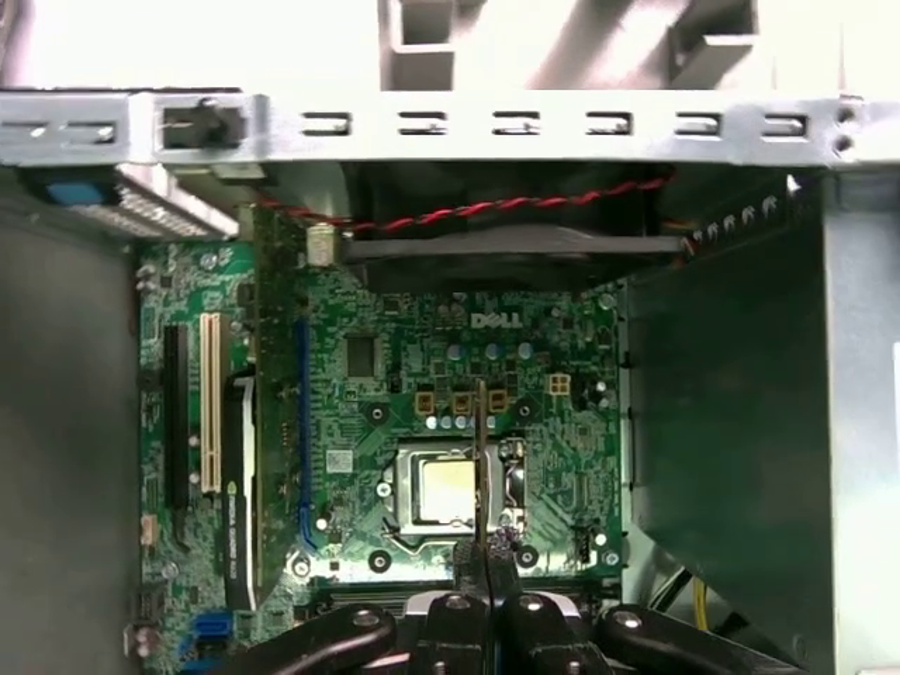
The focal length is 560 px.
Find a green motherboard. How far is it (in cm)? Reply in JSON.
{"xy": [367, 378], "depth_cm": 28.4}
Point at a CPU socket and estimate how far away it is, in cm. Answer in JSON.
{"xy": [432, 471], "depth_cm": 27.9}
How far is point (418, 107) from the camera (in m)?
0.13
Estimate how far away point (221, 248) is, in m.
0.28
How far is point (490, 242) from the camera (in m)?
0.14
